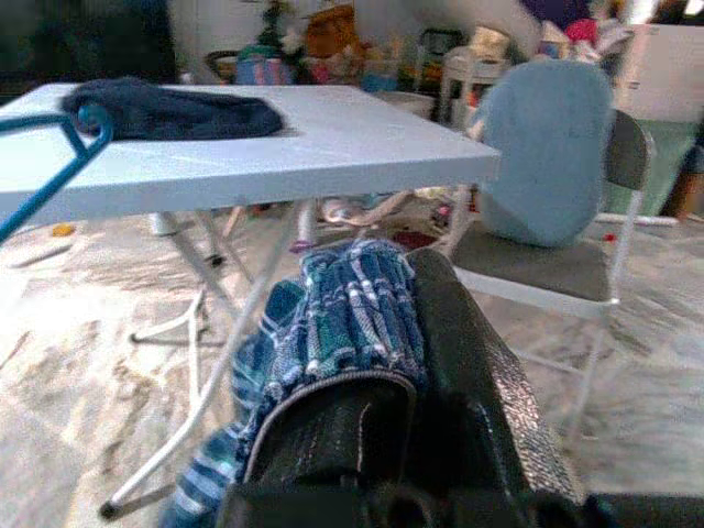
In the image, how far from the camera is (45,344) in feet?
4.221

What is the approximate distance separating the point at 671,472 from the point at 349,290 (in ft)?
4.353

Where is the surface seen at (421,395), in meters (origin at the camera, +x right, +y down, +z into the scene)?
(0.010, 0.019, 0.063)

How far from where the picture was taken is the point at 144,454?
1.002 meters

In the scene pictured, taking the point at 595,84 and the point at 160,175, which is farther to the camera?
the point at 595,84

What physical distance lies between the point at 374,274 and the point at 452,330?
0.018 metres

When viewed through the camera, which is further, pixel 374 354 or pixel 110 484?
pixel 110 484

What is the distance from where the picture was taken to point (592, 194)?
1075 millimetres

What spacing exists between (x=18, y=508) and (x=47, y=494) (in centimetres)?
4.8

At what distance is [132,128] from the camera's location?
2.114ft

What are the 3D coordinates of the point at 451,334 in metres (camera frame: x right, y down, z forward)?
(0.015, 0.011, 0.067)

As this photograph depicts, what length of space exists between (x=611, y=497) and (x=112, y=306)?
1.622m

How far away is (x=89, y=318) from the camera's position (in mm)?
1394

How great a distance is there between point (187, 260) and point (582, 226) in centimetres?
91.3

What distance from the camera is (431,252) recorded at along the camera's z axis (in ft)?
0.301

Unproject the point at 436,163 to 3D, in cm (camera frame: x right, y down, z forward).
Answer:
(11.7, -13.3, 61.5)

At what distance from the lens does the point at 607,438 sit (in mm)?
1122

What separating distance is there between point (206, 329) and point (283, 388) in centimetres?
137.0

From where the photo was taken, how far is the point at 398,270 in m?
0.080

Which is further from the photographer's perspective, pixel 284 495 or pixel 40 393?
pixel 40 393

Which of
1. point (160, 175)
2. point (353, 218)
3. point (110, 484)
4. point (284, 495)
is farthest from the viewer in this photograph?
point (353, 218)

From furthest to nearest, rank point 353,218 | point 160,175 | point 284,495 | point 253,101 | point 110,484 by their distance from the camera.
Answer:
point 353,218 > point 110,484 > point 253,101 > point 160,175 > point 284,495

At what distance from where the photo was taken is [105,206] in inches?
19.41
